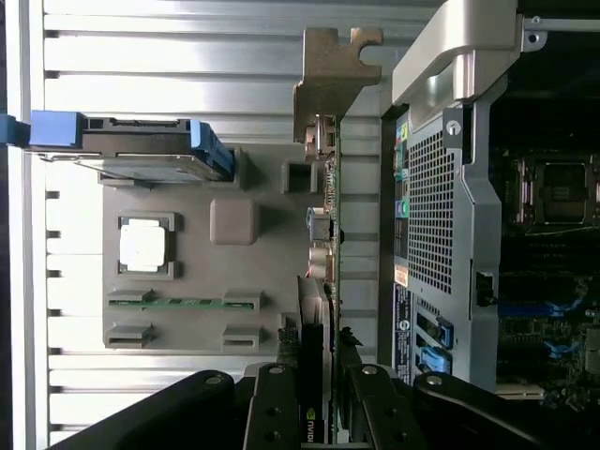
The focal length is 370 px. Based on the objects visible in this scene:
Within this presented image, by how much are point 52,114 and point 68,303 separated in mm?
238

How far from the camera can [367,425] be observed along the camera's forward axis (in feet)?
0.267

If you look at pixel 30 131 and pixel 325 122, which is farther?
pixel 30 131

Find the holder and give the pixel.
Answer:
[171, 271]

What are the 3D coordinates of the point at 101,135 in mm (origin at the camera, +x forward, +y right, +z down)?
(216, -116, -55)

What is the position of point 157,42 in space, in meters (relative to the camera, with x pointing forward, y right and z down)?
(0.370, -0.144, -0.189)

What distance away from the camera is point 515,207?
36.2 cm

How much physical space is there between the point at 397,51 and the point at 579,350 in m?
0.355

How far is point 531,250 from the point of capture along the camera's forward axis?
362 millimetres

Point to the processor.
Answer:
[142,246]

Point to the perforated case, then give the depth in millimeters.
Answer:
(442, 187), 259 millimeters

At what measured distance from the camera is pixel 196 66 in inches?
14.59

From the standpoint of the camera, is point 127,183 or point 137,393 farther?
point 137,393

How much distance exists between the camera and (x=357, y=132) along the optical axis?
0.376 meters

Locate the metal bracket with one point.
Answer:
(332, 75)

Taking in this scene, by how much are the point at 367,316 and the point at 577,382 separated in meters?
0.222

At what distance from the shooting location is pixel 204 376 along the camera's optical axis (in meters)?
0.101

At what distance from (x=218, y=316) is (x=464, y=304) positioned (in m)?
0.239

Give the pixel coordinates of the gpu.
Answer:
(330,225)

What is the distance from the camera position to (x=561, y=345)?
360 millimetres

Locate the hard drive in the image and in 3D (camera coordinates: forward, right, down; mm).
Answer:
(131,151), at (217, -99, -46)

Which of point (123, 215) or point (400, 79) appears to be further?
point (123, 215)

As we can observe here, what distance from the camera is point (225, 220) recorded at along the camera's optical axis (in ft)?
0.754
